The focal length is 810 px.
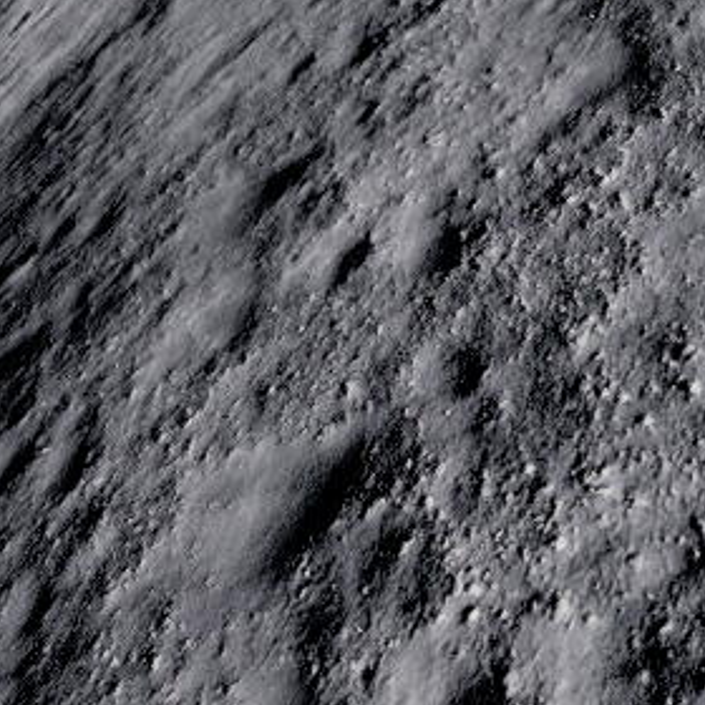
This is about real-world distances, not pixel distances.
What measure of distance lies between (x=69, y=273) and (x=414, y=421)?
6.39 metres

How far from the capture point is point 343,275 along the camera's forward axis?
23.9 ft

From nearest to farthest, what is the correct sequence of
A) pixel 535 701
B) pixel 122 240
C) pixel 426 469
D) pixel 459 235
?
pixel 535 701, pixel 426 469, pixel 459 235, pixel 122 240

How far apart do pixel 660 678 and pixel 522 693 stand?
73cm

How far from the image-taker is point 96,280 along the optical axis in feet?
32.6

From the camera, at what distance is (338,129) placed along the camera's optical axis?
8.86m

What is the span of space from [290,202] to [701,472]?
5.30 meters

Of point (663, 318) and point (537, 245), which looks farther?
point (537, 245)

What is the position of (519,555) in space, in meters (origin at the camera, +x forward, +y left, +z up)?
(4.84, -1.00, -1.18)

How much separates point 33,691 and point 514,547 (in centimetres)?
399

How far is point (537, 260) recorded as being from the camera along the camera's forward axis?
6086 millimetres

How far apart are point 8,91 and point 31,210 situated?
6217 mm

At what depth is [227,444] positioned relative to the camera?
6.85m

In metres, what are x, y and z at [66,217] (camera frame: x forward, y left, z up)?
(11.63, 4.09, 1.98)

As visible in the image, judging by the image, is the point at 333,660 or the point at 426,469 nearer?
the point at 333,660

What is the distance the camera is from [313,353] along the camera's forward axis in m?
6.91

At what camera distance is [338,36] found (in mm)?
10209

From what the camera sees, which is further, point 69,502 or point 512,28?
point 512,28

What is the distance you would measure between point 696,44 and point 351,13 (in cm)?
522

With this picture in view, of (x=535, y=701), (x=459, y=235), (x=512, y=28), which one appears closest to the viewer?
(x=535, y=701)

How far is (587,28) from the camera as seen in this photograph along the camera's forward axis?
24.4 feet

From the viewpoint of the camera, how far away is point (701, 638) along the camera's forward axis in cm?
405

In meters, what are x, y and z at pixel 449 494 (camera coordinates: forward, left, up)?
(5.35, -0.64, -0.91)
